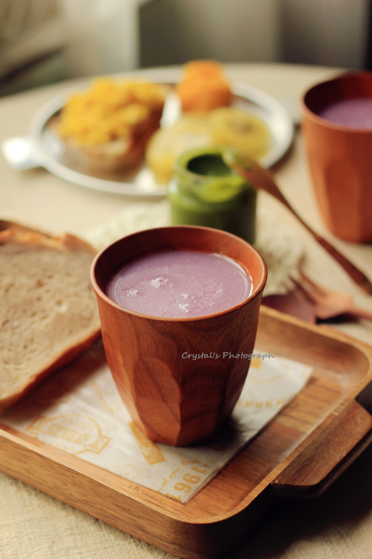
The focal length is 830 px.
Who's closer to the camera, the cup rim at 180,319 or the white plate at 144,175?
cup rim
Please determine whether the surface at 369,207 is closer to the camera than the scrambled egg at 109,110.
Yep.
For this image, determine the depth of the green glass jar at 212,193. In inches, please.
19.7
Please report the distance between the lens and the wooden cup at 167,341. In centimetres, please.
36.8
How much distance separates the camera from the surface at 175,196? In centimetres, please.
51.0
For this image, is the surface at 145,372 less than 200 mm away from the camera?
Nope.
